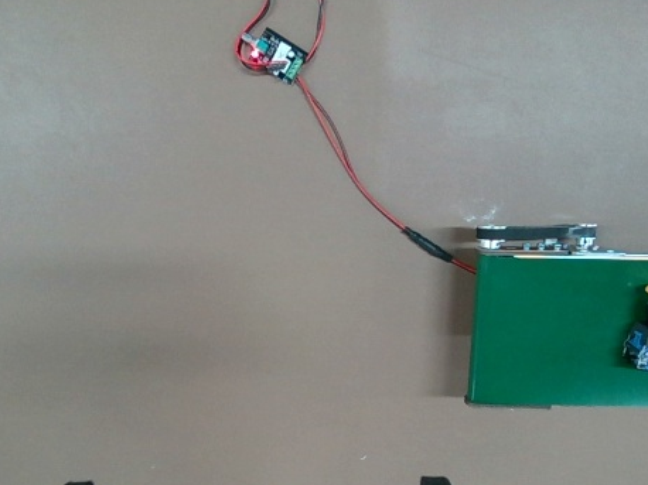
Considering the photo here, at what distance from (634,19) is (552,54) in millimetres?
81

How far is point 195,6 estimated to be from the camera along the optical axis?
553 mm

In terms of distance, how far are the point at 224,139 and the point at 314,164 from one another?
0.097 metres

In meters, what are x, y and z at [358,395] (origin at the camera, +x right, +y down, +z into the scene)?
(0.038, 0.173, 0.610)

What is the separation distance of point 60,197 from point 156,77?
165 mm

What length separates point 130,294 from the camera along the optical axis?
59.3 centimetres

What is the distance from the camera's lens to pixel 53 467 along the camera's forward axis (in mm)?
621

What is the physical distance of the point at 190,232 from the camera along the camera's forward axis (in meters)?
0.584

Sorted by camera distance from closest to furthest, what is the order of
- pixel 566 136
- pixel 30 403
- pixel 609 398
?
pixel 609 398 < pixel 566 136 < pixel 30 403

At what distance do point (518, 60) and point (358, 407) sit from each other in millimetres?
399

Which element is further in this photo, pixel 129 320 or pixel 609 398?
pixel 129 320

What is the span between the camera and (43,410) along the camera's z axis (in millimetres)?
612

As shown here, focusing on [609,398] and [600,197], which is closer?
[609,398]

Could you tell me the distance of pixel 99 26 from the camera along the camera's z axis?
21.85 inches

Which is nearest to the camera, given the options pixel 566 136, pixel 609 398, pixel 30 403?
pixel 609 398

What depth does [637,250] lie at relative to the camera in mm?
588

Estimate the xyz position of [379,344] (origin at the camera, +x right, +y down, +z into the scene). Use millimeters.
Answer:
(61, 113, 602)

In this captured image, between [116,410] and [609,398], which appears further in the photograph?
[116,410]

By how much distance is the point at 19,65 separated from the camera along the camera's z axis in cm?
56.0

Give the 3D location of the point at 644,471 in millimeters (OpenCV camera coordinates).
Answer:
(366, 262, 622)

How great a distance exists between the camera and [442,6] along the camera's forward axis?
555 millimetres

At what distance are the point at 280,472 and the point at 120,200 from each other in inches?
14.15

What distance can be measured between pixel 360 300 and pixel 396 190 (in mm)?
123
